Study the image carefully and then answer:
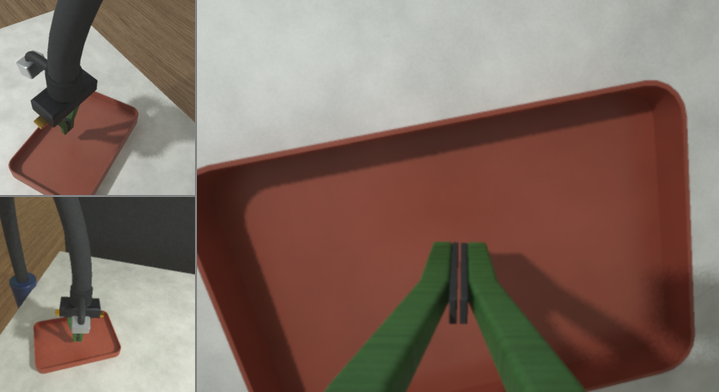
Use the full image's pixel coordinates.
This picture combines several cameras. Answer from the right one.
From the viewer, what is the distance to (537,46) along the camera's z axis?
13.5 cm

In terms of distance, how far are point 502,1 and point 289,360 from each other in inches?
7.95

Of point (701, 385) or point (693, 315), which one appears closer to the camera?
point (693, 315)

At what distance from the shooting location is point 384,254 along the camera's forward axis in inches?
5.74

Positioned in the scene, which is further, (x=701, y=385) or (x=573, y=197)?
(x=701, y=385)

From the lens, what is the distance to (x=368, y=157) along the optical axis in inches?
5.38

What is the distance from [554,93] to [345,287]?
13.9 centimetres

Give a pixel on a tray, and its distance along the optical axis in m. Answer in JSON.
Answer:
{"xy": [497, 182], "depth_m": 0.142}

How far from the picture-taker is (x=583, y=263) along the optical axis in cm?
15.3

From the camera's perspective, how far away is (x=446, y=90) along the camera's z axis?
13.6cm

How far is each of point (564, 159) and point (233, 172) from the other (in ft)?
0.50

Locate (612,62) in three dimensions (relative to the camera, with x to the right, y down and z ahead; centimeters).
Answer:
(7.3, -6.3, 13.8)

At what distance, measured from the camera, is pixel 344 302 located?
5.87 inches

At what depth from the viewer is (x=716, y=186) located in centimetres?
15.3

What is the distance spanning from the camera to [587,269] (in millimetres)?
154

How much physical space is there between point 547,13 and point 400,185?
10.4 centimetres

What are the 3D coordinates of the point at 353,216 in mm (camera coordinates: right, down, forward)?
(-50, 10, 141)
